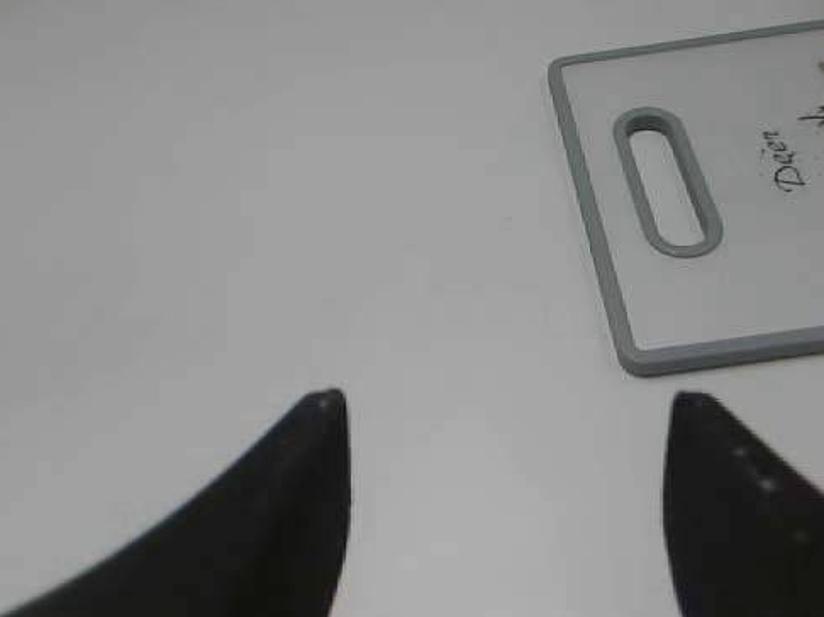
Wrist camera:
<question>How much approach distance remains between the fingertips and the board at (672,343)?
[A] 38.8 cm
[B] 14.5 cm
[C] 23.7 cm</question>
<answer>C</answer>
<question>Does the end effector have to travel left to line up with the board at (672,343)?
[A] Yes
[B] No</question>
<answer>B</answer>
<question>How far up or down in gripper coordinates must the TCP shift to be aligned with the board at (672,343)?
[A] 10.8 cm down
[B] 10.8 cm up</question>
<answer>A</answer>
